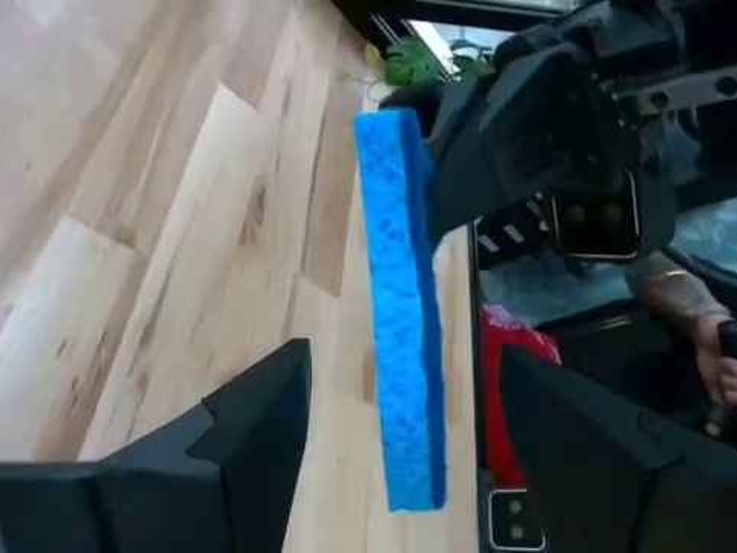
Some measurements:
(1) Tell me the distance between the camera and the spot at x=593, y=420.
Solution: 7.1 cm
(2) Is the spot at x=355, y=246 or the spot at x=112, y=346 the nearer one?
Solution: the spot at x=112, y=346
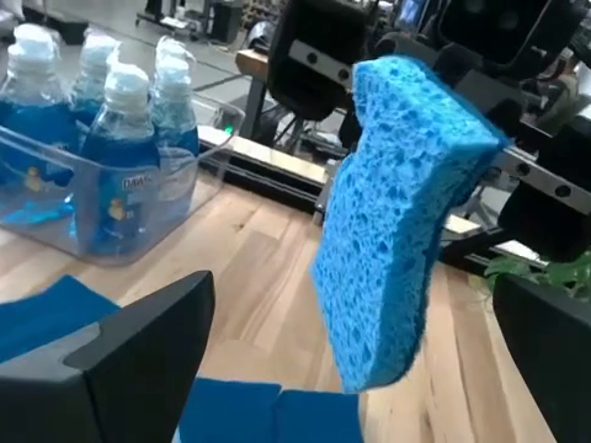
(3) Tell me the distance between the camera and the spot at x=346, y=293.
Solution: 13.2 cm
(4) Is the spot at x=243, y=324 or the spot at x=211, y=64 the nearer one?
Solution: the spot at x=243, y=324
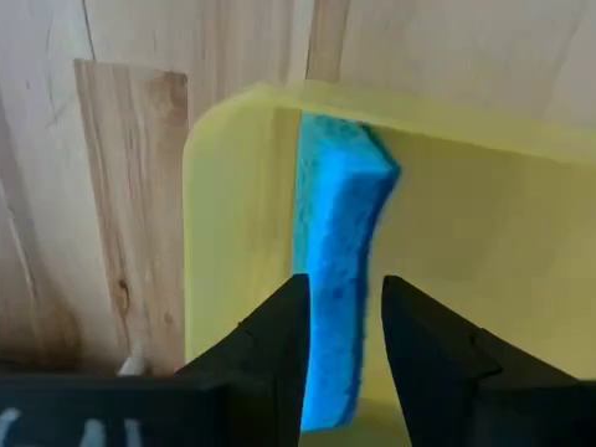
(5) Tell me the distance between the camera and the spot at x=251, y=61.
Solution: 14.6 cm
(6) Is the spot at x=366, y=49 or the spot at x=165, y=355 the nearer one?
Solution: the spot at x=366, y=49
